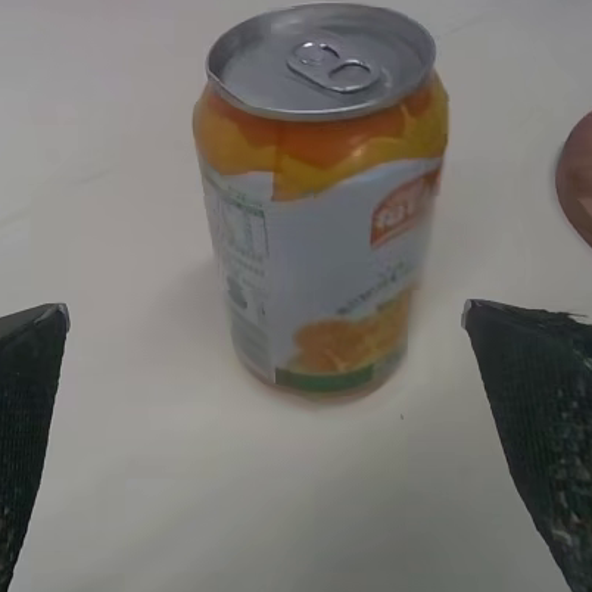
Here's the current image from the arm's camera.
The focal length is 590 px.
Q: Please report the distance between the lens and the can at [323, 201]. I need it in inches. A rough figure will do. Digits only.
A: 5
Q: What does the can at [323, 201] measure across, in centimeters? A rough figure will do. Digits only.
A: 6
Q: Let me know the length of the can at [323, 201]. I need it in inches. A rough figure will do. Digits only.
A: 4
